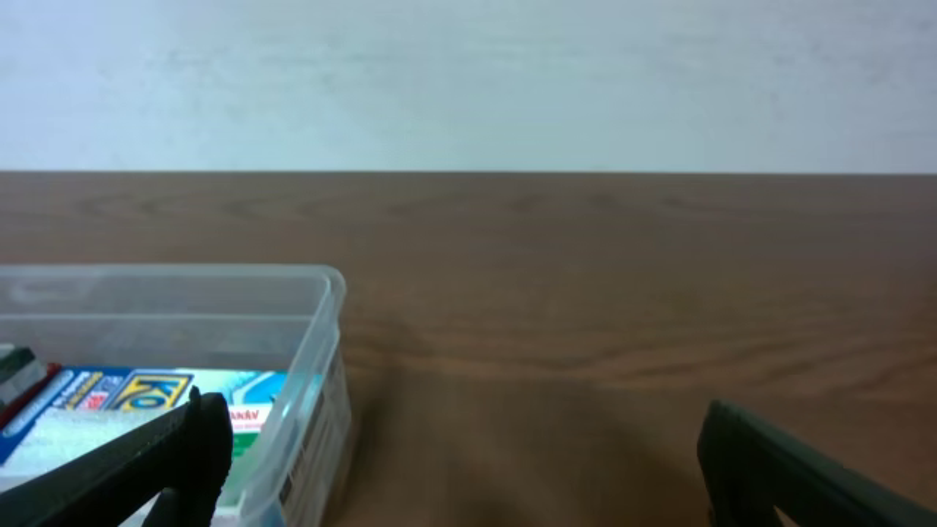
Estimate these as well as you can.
<question>Give the straight-line distance between the container at [239, 316] and the tool tip.</question>
<answer>218mm</answer>
